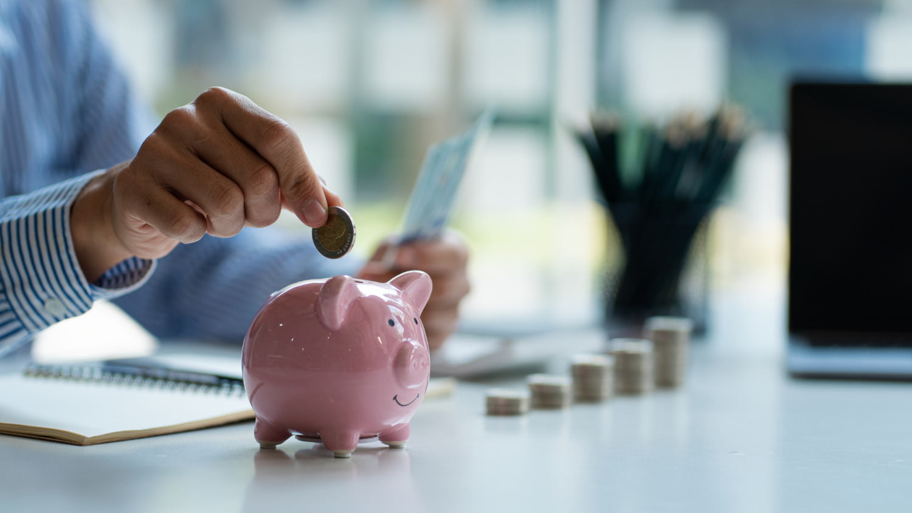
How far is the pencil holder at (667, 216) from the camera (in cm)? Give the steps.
Edges: (632, 124), (632, 328)
True span ≈ 15.3 cm
Span in the image = 328 - 124 = 204 px
Focal length ≈ 2080 px
Distance from the camera = focal length × true span / span in the image = 2080 × 15.3 / 204 = 156.0 cm
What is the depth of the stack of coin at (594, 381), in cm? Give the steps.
Edges: (591, 354), (591, 402)
True span ≈ 2.7 cm
Span in the image = 402 - 354 = 48 px
Distance from the camera = focal length × true span / span in the image = 2080 × 2.7 / 48 = 117.0 cm
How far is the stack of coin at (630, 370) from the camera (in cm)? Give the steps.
Edges: (630, 338), (630, 395)
True span ≈ 3.2 cm
Span in the image = 395 - 338 = 57 px
Distance from the camera = focal length × true span / span in the image = 2080 × 3.2 / 57 = 116.8 cm
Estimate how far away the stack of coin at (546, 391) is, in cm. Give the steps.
Edges: (528, 390), (572, 391)
True span ≈ 2.3 cm
Span in the image = √((572 - 528)² + (391 - 390)²) = 44 px
Distance from the camera = focal length × true span / span in the image = 2080 × 2.3 / 44 = 108.7 cm
